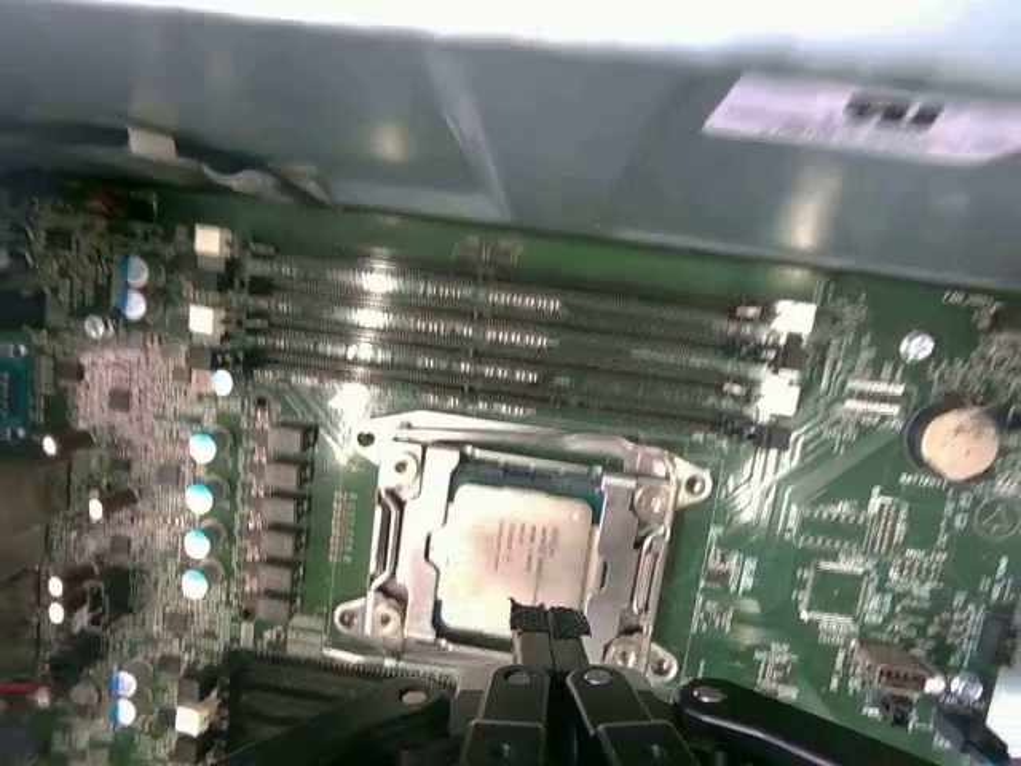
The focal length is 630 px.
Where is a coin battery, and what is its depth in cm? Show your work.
Location: (954, 439)
Edges: (933, 471), (988, 415)
Apparent size = √((988 − 933)² + (471 − 415)²) = 78 px
True size ≈ 2.1 cm
Depth = focal length × true size / apparent size = 630 × 2.1 / 78 = 17.0 cm
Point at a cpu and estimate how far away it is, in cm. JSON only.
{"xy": [508, 551], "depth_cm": 17.8}
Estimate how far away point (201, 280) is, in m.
0.162
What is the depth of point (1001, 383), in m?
0.171
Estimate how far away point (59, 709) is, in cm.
20.3
